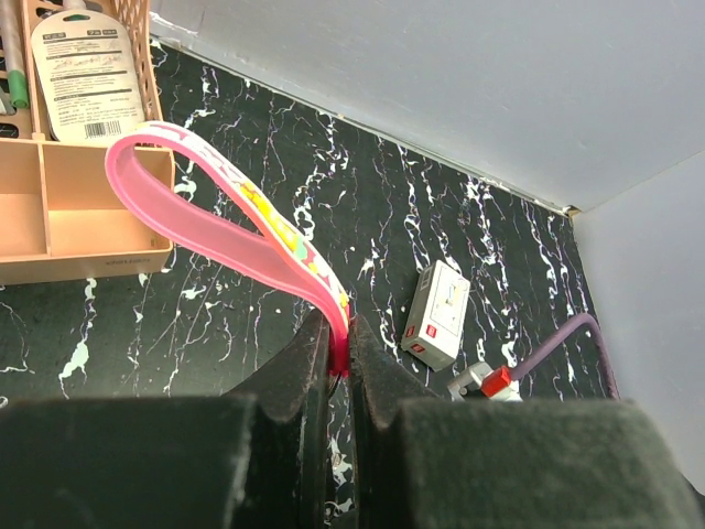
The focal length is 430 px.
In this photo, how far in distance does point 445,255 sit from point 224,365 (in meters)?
0.33

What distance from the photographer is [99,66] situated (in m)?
0.38

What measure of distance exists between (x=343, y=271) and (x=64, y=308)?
0.26m

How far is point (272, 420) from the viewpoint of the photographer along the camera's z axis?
4.0 centimetres

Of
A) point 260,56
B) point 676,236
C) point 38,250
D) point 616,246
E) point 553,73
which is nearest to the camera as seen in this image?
point 38,250

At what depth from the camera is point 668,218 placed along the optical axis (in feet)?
2.31

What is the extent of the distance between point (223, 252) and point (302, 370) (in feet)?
0.16

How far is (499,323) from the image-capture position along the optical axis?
1.892ft

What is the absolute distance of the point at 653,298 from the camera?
69.3 centimetres

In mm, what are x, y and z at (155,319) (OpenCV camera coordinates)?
(-156, 43, 355)

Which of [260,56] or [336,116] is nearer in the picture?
[260,56]

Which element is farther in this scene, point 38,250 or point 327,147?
point 327,147

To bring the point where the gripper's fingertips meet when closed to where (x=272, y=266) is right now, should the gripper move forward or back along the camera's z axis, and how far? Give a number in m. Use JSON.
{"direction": "back", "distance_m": 0.023}

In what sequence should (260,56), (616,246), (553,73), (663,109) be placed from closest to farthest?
(260,56) → (553,73) → (663,109) → (616,246)

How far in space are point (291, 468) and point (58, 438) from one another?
0.03 m

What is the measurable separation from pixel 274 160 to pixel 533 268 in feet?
1.43

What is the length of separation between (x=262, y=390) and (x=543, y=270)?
690mm

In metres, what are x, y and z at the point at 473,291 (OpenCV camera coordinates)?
(0.171, 0.032, 0.575)

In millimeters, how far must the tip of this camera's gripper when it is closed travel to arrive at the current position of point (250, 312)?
266

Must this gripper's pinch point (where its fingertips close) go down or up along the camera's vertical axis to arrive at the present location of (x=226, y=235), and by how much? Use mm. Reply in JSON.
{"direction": "up", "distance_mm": 28}

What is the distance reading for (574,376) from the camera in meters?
0.61

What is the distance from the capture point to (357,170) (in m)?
0.56

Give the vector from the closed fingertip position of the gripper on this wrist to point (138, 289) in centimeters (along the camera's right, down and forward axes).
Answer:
(-17.0, -0.1, 20.8)

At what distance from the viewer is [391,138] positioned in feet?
2.04

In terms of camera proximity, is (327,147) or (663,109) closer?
(327,147)

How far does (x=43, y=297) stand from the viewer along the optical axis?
0.32 metres

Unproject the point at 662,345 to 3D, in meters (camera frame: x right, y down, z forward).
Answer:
(0.495, 0.122, 0.665)
